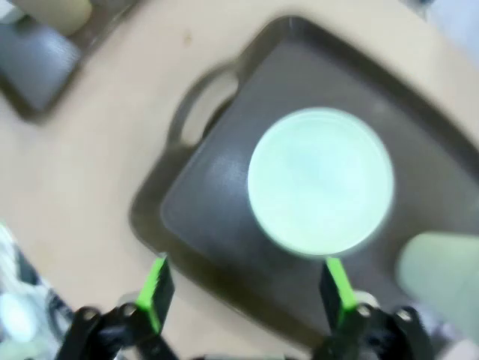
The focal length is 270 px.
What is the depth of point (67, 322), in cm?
41.9
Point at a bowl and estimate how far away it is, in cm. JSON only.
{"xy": [319, 181], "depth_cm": 21.4}
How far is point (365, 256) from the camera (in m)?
0.250
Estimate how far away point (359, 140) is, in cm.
20.8
